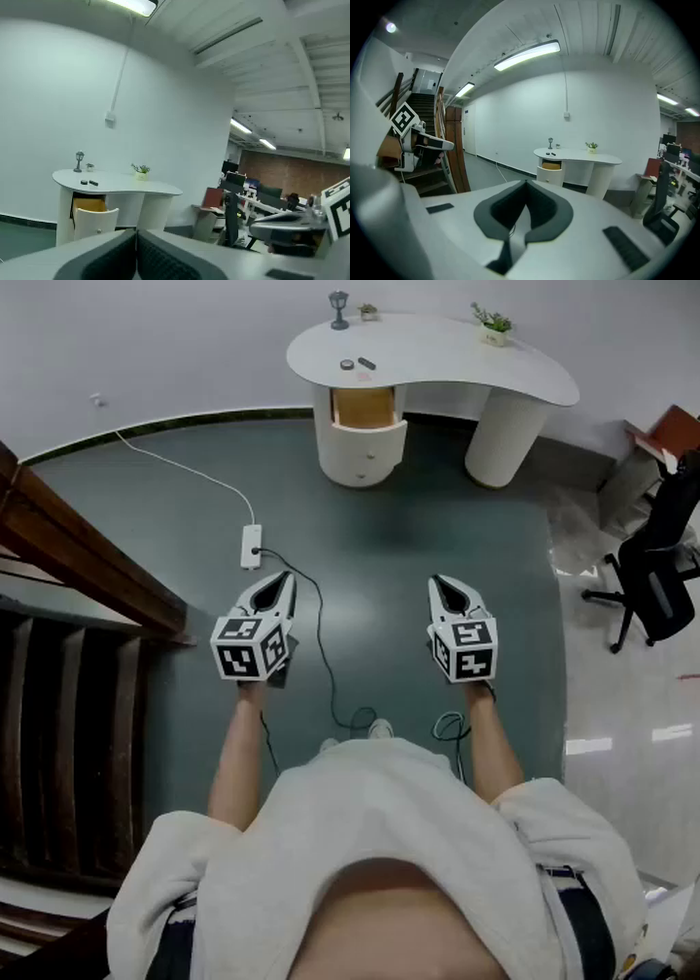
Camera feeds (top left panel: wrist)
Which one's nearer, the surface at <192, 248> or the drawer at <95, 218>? The surface at <192, 248>.
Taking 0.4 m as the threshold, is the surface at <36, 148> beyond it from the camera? Yes.
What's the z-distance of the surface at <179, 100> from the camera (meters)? 2.000 m.
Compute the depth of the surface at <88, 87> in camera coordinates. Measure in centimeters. 130.0 cm.
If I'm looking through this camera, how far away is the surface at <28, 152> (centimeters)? 95.2 cm.
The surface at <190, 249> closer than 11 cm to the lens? Yes.
